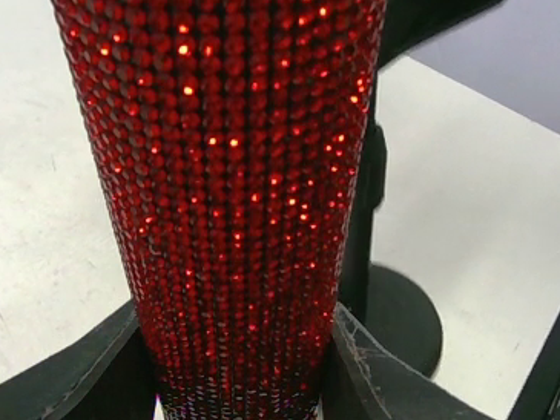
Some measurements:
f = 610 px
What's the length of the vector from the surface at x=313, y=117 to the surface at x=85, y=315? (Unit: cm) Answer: My estimate is 34.3 cm.
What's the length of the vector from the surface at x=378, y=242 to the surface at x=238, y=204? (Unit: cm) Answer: My estimate is 42.3 cm.
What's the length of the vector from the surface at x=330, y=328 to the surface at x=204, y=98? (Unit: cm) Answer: My estimate is 6.0 cm.
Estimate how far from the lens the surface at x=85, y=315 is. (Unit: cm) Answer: It's 37.8 cm away.
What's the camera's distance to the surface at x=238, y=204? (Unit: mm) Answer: 75 mm, roughly.
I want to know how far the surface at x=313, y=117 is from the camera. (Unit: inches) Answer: Roughly 2.8 in from the viewpoint.
